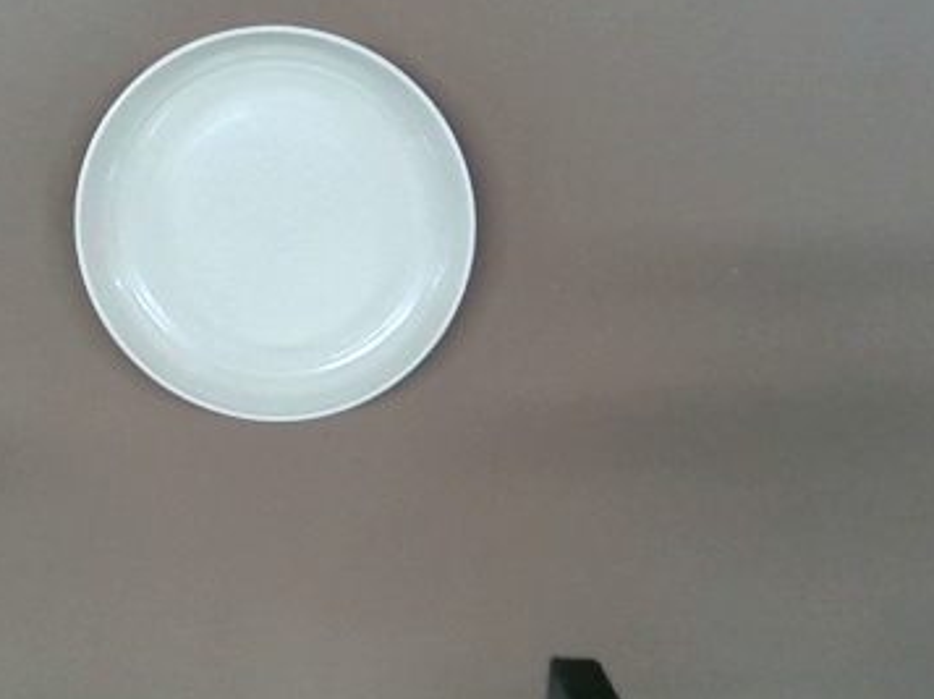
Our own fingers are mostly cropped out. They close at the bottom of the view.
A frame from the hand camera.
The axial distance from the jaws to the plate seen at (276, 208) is 14.4 inches.
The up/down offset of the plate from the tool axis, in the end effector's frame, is 2.8 inches up.
